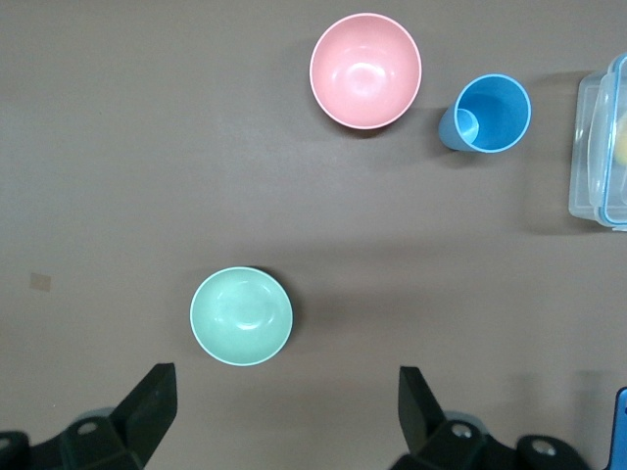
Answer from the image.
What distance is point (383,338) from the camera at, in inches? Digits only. 21.8
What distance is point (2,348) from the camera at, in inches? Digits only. 22.3
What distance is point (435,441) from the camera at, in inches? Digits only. 4.0
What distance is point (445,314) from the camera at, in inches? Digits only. 21.5
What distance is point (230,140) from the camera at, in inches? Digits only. 20.6
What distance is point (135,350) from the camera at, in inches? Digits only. 22.2
